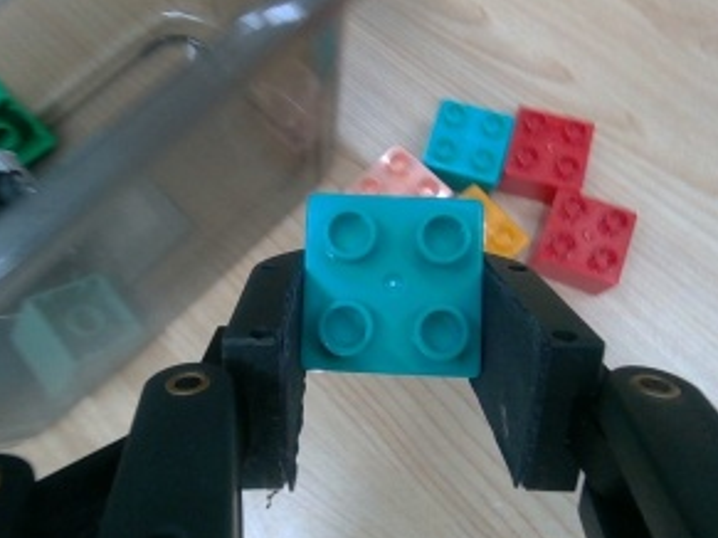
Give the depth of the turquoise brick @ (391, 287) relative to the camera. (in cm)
9.9 centimeters
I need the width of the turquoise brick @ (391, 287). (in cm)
3.2 centimeters
